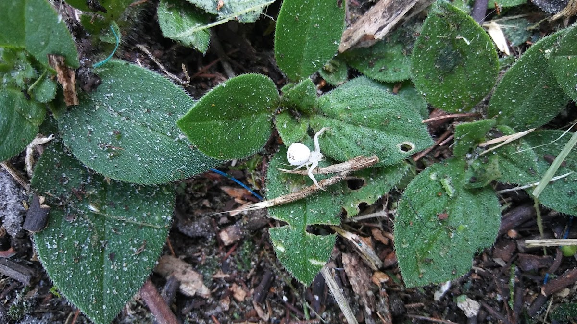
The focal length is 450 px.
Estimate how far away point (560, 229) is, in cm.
13.5
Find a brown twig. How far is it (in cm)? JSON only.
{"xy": [311, 188], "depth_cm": 12.9}
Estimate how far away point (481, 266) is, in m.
0.137
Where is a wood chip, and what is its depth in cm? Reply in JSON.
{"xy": [360, 282], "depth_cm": 13.8}
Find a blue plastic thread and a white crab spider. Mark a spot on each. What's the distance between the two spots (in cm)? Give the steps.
Blue plastic thread: at (238, 183), depth ~ 14.4 cm
White crab spider: at (306, 156), depth ~ 12.5 cm
Offset in the image plane ~ 2.3 cm
Depth offset = 14.4 - 12.5 = 1.9 cm
Total distance = sqrt(offset in the image plane**2 + depth offset**2) = sqrt(2.3**2 + 1.9**2) = 3.0 cm
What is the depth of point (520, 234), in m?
0.138
